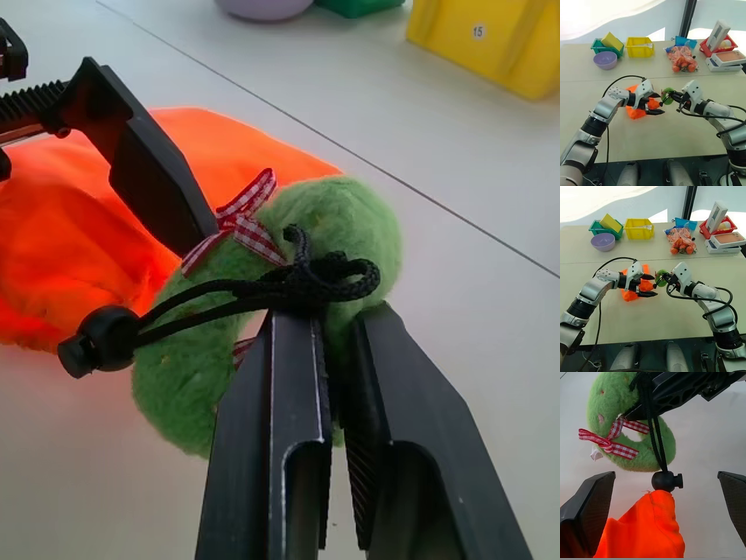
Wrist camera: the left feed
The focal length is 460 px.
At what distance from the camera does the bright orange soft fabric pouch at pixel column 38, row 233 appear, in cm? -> 17.7 cm
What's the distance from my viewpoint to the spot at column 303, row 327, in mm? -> 76 mm
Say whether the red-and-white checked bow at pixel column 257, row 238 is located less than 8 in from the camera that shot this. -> yes
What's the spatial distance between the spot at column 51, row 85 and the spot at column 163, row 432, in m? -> 0.121 m
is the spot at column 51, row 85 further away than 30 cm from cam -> no
